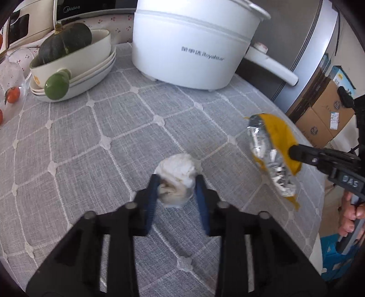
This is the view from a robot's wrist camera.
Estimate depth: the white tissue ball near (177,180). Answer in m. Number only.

0.111

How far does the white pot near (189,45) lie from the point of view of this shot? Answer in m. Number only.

0.148

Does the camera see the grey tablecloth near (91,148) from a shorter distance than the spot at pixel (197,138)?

yes

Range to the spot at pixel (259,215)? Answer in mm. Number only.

64

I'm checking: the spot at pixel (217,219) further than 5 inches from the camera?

no

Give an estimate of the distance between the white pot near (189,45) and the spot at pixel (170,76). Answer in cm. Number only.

5.7

